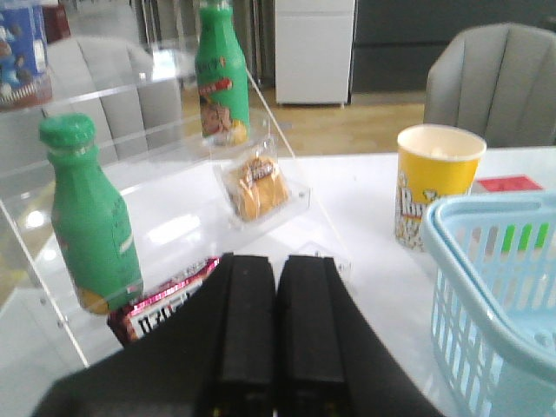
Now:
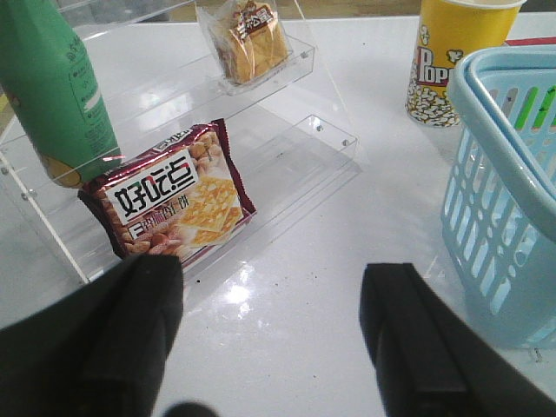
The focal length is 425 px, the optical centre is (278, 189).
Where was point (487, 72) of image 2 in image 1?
[453, 216]
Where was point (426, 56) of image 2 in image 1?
[407, 193]
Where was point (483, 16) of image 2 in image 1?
[449, 167]
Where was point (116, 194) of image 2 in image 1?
[139, 321]
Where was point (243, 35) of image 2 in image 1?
[250, 183]
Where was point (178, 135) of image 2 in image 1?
[194, 269]
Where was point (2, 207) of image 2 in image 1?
[28, 333]
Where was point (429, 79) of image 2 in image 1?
[411, 212]
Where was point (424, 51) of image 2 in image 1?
[404, 190]
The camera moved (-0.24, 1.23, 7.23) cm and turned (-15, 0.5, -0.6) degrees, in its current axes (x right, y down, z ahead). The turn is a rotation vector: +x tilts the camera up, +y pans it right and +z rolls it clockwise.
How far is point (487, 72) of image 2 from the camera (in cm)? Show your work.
In image 1: (453, 216)
Lens distortion: small
With the camera's turn undone = (453, 216) rotated by (15, -0.5, 0.6) degrees = (452, 106)
Shift in x = 452 - 487 = -35 px
Pixels from centre = 452 - 278 = 174 px
Depth = (focal length * move right - pixels from centre * move ahead) / shift = (425 * (-0.24) - 174 * 7.23) / (-35) = (-102 - 1258.02) / (-35) = -1360.02 / (-35) = 38.9 cm
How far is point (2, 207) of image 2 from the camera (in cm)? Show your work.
In image 1: (28, 333)
Lens distortion: small
With the camera's turn undone = (28, 333) rotated by (15, -0.5, 0.6) degrees = (35, 215)
Shift in x = 35 - 2 = 33 px
Pixels from centre = 35 - 278 = -243 px
Depth = (focal length * move right - pixels from centre * move ahead) / shift = (425 * (-0.24) - (-243) * 7.23) / 33 = (-102 - (-1756.89)) / 33 = 1654.89 / 33 = 50.1 cm
